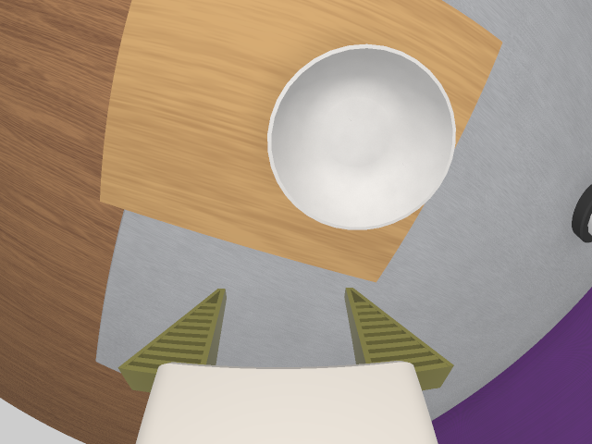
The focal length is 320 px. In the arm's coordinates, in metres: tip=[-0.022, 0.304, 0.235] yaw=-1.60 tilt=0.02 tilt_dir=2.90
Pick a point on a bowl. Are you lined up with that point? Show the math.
Bowl: pixel (361, 137)
Spot straight below the gripper: (285, 177)
Offset right in the picture: about 0.066 m
Offset up in the picture: about 0.040 m
Picture right, in the arm's axes = (cos(yaw), sin(yaw)) = (cos(-1.60), sin(-1.60)) = (-0.029, -1.000)
Picture up, in the arm's axes = (-sin(yaw), cos(yaw)) = (1.000, -0.029)
Move = offset right * picture right + offset up * picture up = 0.066 * (-0.029, -1.000) + 0.040 * (1.000, -0.029) = (0.038, -0.067) m
Goal = tip + move = (-0.022, 0.304) + (0.038, -0.067) = (0.016, 0.237) m
Distance to move = sqrt(0.038^2 + (-0.067)^2) = 0.077 m
Lined up (within 0.02 m)? 0.077 >= 0.02, so no
